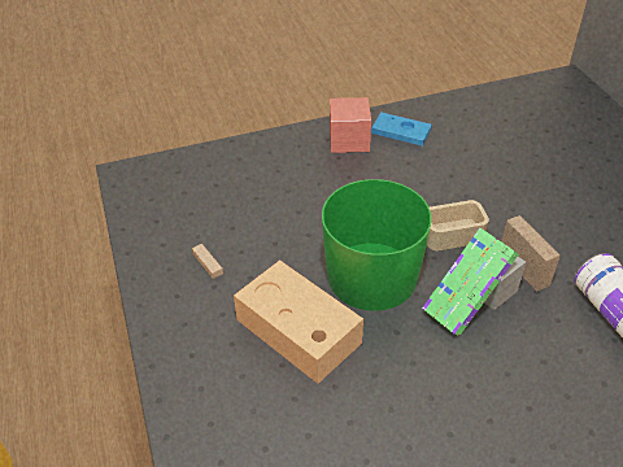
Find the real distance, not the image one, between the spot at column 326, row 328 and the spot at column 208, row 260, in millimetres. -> about 199 millimeters
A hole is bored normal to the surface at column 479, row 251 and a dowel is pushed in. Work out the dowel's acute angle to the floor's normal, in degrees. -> about 42°
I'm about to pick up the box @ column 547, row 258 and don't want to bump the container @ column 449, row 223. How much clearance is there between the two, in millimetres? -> about 25 millimeters
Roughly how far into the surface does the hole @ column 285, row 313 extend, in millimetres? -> about 5 millimeters
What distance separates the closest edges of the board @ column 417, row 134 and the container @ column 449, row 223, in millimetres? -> about 161 millimeters
